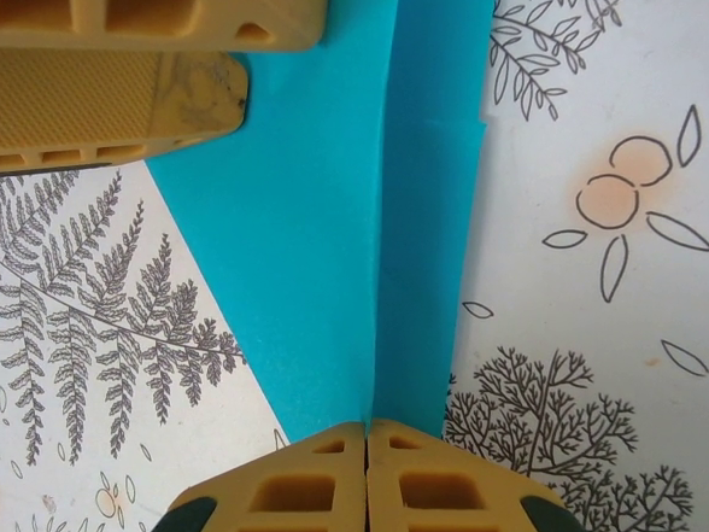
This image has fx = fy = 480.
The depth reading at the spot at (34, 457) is 14.4 centimetres.
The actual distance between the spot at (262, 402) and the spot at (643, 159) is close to 9.0 centimetres.
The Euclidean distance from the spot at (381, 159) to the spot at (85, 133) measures 5.6 centimetres.
